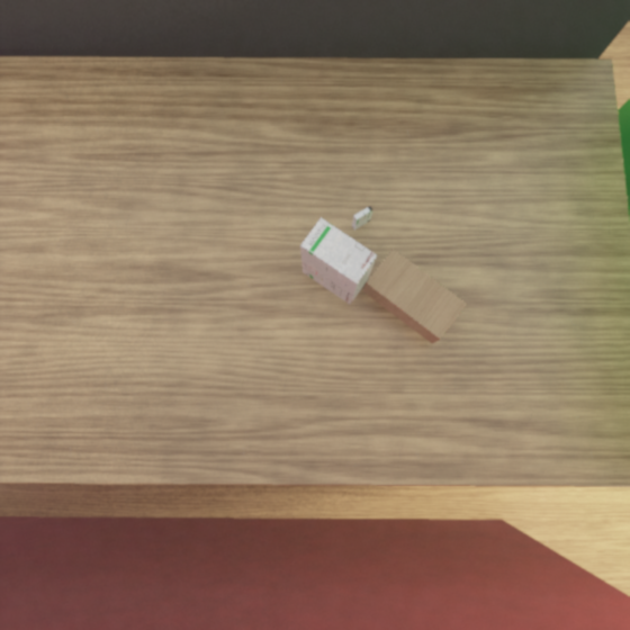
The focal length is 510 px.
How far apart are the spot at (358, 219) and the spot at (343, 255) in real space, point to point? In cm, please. 14.5
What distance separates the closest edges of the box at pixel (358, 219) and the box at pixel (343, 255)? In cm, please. 6.3
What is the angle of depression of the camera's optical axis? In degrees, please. 80
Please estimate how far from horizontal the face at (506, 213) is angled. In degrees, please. 0
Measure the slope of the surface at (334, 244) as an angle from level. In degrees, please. 0
